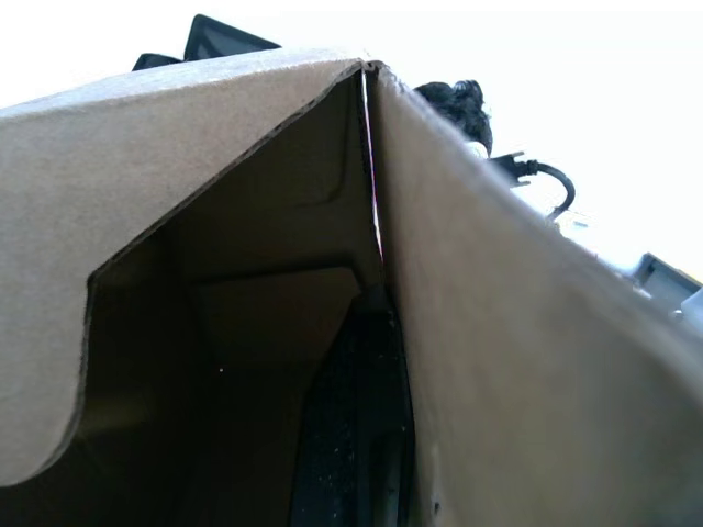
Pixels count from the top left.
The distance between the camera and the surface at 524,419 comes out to 7.2 centimetres.
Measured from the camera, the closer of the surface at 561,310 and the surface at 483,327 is the surface at 561,310.
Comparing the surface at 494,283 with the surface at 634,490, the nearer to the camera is the surface at 634,490.
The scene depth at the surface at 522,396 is 7.0 centimetres.
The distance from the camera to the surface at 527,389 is 6.8 centimetres.
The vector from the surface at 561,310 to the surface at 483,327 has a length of 2.8 centimetres.
